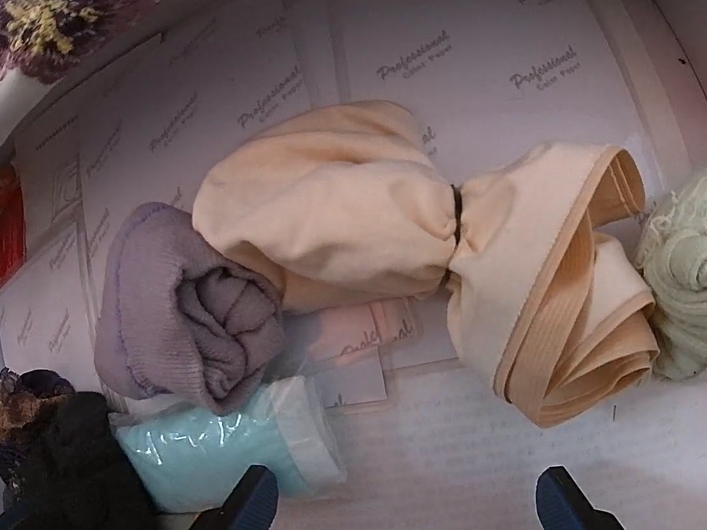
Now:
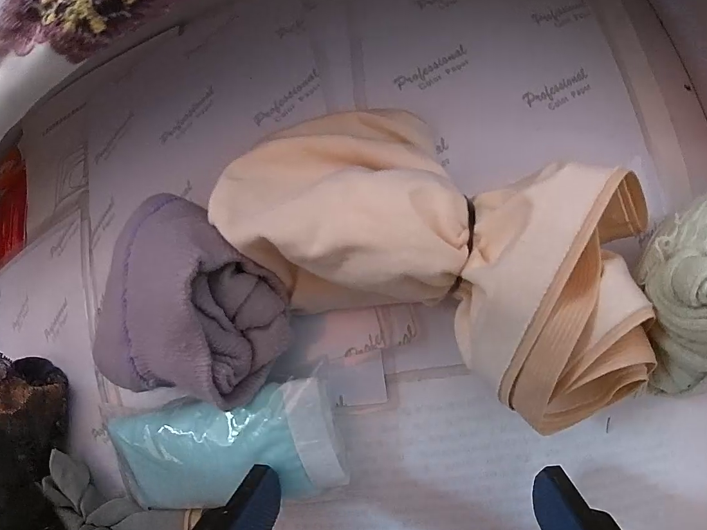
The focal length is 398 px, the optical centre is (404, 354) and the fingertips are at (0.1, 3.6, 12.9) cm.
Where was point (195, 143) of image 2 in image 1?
[182, 149]
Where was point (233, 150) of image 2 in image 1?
[218, 153]
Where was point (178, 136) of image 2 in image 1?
[166, 143]
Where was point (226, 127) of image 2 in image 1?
[212, 130]
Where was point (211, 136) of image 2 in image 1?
[197, 144]
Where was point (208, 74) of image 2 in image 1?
[192, 79]
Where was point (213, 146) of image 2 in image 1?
[201, 150]
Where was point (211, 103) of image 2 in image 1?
[195, 108]
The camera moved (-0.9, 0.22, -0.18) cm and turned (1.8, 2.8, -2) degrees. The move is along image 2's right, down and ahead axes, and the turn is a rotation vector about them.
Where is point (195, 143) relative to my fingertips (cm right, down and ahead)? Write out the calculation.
Match in image 1: (182, 149)
Lens distortion: too large to triangulate
Depth by eye ~ 13.8 cm
Right of the camera ~ -9.2 cm
Down from the camera ~ -9.3 cm
Offset = (right, down, depth) - fingertips = (-9.2, -9.3, 13.8) - (0.1, 3.6, 12.9) = (-9.3, -12.9, 0.9) cm
Between the fingers? no
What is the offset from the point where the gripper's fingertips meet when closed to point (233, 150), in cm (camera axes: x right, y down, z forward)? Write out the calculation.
Match in image 1: (218, 153)
Lens distortion: too large to triangulate
Depth by eye ~ 13.5 cm
Right of the camera ~ -7.0 cm
Down from the camera ~ -8.3 cm
Offset = (right, down, depth) - fingertips = (-7.0, -8.3, 13.5) - (0.1, 3.6, 12.9) = (-7.1, -11.9, 0.6) cm
Between the fingers? no
